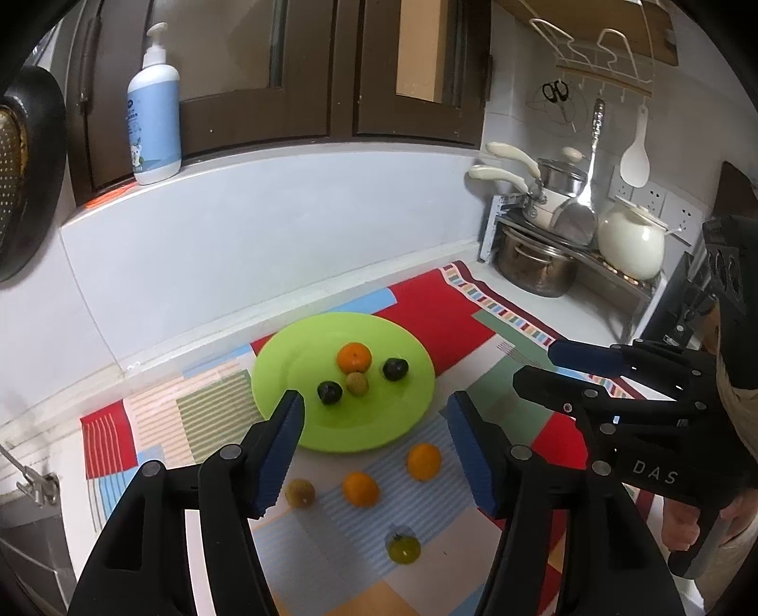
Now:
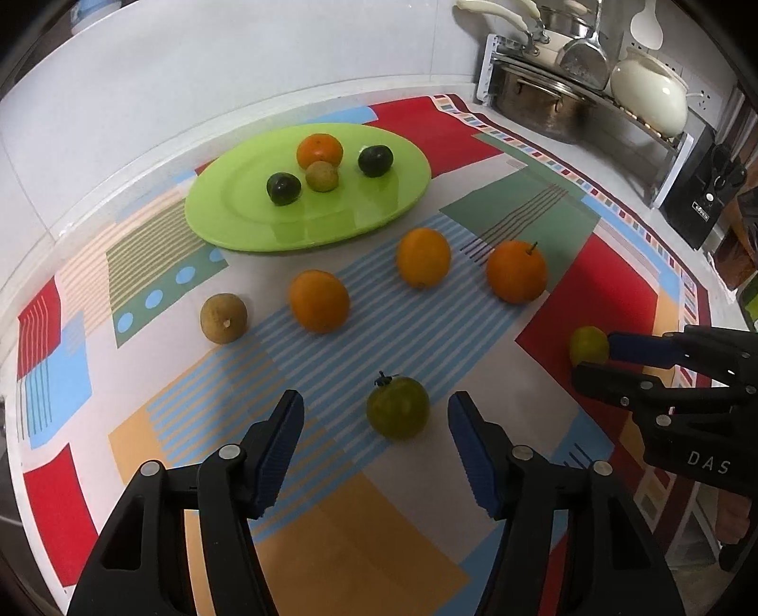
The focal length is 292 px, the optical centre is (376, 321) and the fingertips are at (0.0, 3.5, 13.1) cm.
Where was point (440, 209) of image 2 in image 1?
[440, 410]
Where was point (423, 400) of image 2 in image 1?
[418, 544]
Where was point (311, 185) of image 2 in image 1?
[349, 390]
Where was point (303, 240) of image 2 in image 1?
[346, 446]
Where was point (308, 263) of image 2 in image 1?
[351, 464]
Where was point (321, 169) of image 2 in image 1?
[357, 380]
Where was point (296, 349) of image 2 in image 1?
[344, 514]
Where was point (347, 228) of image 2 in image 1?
[377, 439]
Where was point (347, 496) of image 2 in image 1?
[375, 590]
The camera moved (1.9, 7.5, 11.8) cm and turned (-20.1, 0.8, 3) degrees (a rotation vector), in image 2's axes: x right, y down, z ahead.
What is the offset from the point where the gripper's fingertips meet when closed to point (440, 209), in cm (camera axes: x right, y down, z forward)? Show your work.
Match in image 1: (440, 410)
Lens distortion: too large to triangulate
Estimated depth ≈ 22.3 cm
Right of the camera ≈ 5.3 cm
Down from the camera ≈ -9.3 cm
From the fingertips = (right, down, depth) − fingertips = (5.3, -9.3, 22.3) − (0.0, 3.5, 13.1) = (5.3, -12.8, 9.2) cm
Is that point where the fingertips would close? no
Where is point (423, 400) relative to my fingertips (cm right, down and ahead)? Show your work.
Match in image 1: (418, 544)
Lens distortion: too large to triangulate
Estimated depth ≈ 12.2 cm
Right of the camera ≈ 2.1 cm
Down from the camera ≈ 3.4 cm
From the fingertips = (right, down, depth) − fingertips = (2.1, 3.4, 12.2) − (0.0, 3.5, 13.1) = (2.1, -0.1, -0.9) cm
Is that point where the fingertips would close? maybe
